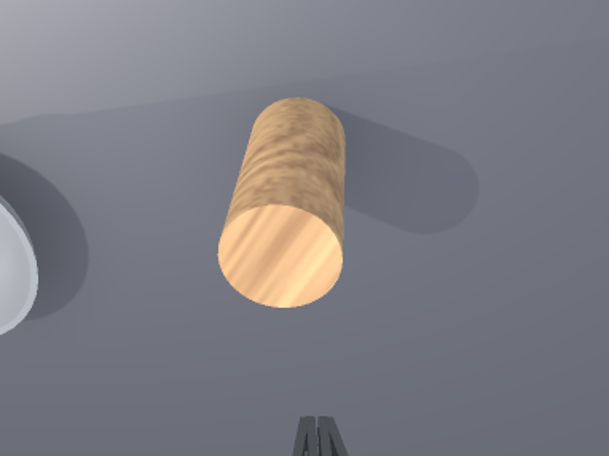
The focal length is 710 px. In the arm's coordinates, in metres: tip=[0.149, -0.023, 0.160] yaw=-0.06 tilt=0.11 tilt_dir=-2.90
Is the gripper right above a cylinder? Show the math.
Cylinder: at (287, 208)
Spot straight below the gripper: (334, 112)
Error right in the image ≈ -0.012 m
Error up in the image ≈ 0.004 m
Image right, in the arm's axes = (cos(yaw), sin(yaw)) = (cos(-0.06), sin(-0.06)) = (0.998, -0.060)
Image up, in the arm's axes = (-sin(yaw), cos(yaw)) = (0.060, 0.998)
Move = error right × image right + error up × image up = -0.012 × (0.998, -0.060) + 0.004 × (0.060, 0.998) = (-0.012, 0.005) m
New position = tip + move = (0.149, -0.023) + (-0.012, 0.005) = (0.137, -0.018) m
Length of the move = √((-0.012)² + 0.005²) = 0.013 m
Lined up (within 0.02 m)? 0.013 < 0.02, so yes
